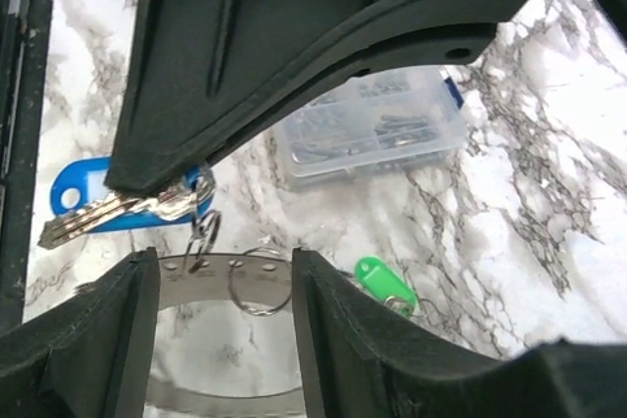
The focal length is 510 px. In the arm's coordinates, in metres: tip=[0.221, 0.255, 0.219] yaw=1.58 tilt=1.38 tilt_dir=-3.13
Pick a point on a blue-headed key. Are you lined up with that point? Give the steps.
Blue-headed key: at (83, 187)
Where the gripper would land if lowered straight down: (233, 383)
Gap right in the picture ~ -0.040 m
Gap up in the picture ~ 0.019 m
Picture right, in the arm's axes = (cos(yaw), sin(yaw)) = (cos(1.58), sin(1.58)) = (-0.009, 1.000)
Picture up, in the arm's axes = (-sin(yaw), cos(yaw)) = (-1.000, -0.009)
Move = gap right * picture right + gap up * picture up = -0.040 * (-0.009, 1.000) + 0.019 * (-1.000, -0.009) = (-0.019, -0.040) m
New position = tip + move = (0.221, 0.255) + (-0.019, -0.040) = (0.202, 0.215) m
Distance to move = sqrt((-0.019)**2 + (-0.040)**2) = 0.044 m
Lined up (within 0.02 m)? 0.044 >= 0.02, so no
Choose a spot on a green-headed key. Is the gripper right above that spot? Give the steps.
Green-headed key: at (384, 281)
Where the gripper would land if lowered straight down: (233, 383)
Gap right in the picture ~ 0.107 m
Gap up in the picture ~ 0.067 m
Picture right, in the arm's axes = (cos(yaw), sin(yaw)) = (cos(1.58), sin(1.58)) = (-0.009, 1.000)
Picture up, in the arm's axes = (-sin(yaw), cos(yaw)) = (-1.000, -0.009)
Move = gap right * picture right + gap up * picture up = 0.107 * (-0.009, 1.000) + 0.067 * (-1.000, -0.009) = (-0.068, 0.106) m
New position = tip + move = (0.221, 0.255) + (-0.068, 0.106) = (0.153, 0.361) m
Distance to move = sqrt((-0.068)**2 + 0.106**2) = 0.126 m
Lined up (within 0.02 m)? 0.126 >= 0.02, so no
